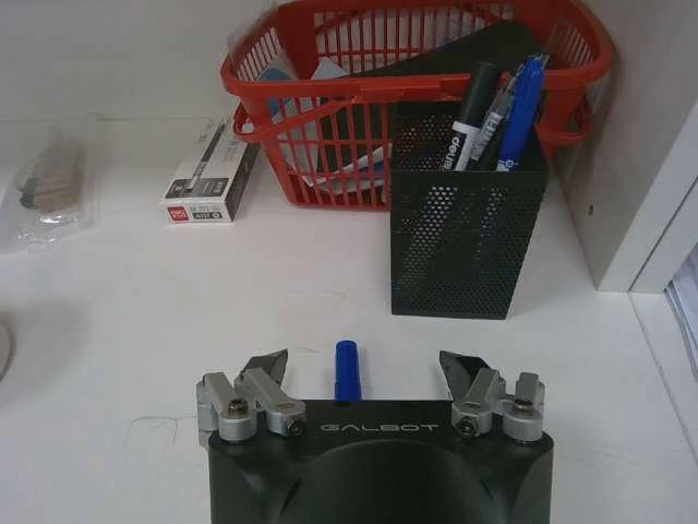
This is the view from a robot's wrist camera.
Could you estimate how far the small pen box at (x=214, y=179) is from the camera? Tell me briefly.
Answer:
I'd estimate 0.365 metres.
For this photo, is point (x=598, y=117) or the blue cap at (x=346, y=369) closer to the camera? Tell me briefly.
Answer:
The blue cap at (x=346, y=369) is closer.
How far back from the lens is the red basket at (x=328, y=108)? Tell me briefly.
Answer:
I'd say 0.264 metres.
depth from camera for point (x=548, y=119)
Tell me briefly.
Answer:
Maybe 0.265 metres.
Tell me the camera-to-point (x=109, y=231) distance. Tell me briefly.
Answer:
Maybe 0.365 metres.
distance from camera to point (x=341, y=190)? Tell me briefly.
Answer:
Approximately 0.341 metres.
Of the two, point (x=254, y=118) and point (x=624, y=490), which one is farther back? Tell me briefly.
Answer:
My answer is point (x=254, y=118).
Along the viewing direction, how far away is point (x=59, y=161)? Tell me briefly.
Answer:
Estimated at 0.427 metres.
